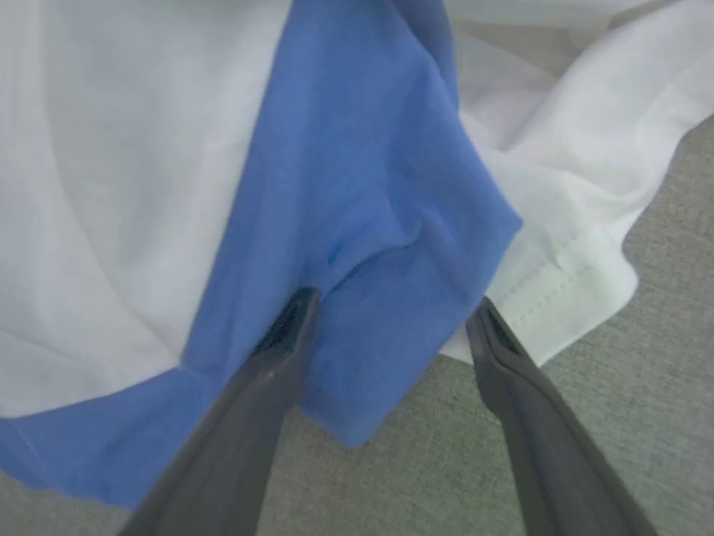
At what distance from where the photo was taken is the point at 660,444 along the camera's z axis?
0.091 metres

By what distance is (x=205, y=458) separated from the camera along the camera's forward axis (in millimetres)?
62

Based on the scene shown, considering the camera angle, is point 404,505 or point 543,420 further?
point 404,505

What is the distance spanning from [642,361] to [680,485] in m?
0.033

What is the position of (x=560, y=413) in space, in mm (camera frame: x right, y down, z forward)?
(39, 28, 68)

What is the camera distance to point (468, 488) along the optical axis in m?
0.100

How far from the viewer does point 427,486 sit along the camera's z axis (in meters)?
0.103

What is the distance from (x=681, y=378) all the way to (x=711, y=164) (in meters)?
0.067

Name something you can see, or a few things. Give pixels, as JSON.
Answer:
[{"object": "white hem", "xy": [569, 275]}]

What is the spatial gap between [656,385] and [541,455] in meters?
0.057

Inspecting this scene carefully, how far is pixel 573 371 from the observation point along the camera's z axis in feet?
0.316

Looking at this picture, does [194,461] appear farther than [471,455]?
No

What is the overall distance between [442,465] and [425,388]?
22 millimetres

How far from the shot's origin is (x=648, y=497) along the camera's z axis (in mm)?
89

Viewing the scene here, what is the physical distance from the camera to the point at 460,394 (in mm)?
106

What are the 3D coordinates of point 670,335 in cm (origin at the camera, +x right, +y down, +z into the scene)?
(8.8, 1.9, 9.6)

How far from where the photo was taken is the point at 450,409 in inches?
4.17
